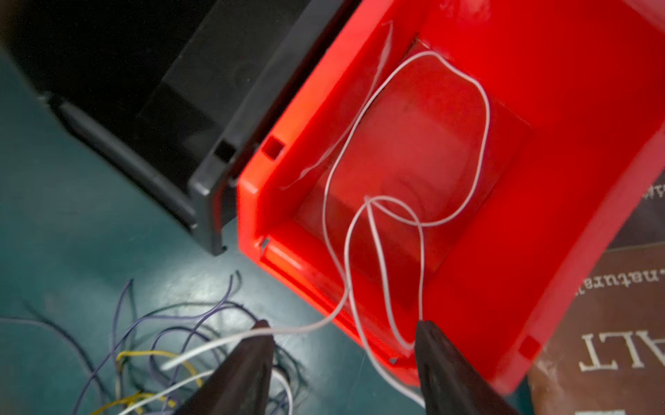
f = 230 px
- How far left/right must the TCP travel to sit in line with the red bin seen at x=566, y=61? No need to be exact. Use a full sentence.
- Centering the tool tip on the red bin seen at x=566, y=61 calls for a sideways translation of 5 inches to the right.
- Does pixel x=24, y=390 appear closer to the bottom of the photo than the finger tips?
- Yes.
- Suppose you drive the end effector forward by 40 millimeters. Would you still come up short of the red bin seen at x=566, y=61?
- Yes
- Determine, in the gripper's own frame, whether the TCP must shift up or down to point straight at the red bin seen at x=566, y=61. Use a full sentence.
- In the gripper's frame, the vertical direction toward the red bin seen at x=566, y=61 is up.
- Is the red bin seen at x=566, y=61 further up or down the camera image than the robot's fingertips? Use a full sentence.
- In the camera image, the red bin seen at x=566, y=61 appears further up.
